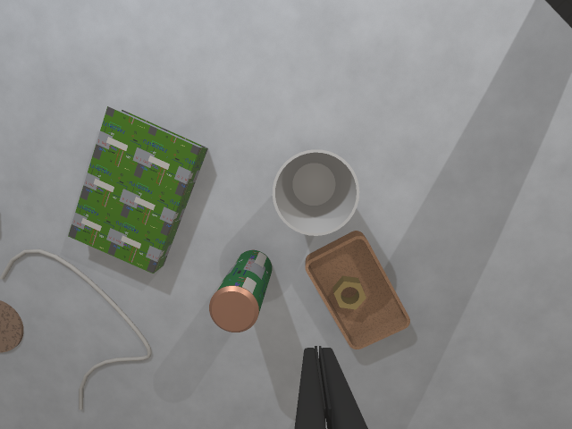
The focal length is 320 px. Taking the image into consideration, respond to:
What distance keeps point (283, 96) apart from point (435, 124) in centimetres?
19.8

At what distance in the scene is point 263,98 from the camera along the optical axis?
0.423 metres

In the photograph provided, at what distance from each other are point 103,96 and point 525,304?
0.644m

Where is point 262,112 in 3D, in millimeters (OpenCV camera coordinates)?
(-31, -135, 426)

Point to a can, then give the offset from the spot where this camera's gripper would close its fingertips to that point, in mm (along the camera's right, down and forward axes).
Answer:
(241,292), offset (-58, 22, 199)

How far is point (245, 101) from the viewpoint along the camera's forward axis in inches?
16.72

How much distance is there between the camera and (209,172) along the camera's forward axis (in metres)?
0.446

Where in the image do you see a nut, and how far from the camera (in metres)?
(353, 299), 0.452 metres

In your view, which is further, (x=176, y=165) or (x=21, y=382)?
(x=21, y=382)

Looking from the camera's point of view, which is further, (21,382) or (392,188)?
(21,382)

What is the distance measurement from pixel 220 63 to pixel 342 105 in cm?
16.7

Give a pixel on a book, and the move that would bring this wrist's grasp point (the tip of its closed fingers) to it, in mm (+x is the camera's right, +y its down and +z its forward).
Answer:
[136,189], offset (-209, -90, 290)

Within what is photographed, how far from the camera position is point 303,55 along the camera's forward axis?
1.344 feet

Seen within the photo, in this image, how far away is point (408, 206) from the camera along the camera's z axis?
0.436m

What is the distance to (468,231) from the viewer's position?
0.437m

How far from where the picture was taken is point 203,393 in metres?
0.513

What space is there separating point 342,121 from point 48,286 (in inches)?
19.67

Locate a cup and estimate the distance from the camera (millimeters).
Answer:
(315,192), 437 millimeters

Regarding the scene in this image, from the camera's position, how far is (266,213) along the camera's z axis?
45.1 cm

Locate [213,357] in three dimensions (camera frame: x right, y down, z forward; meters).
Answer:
(-0.112, 0.220, 0.499)

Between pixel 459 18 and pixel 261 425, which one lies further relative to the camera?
pixel 261 425

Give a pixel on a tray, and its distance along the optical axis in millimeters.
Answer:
(378, 300), 461 millimeters
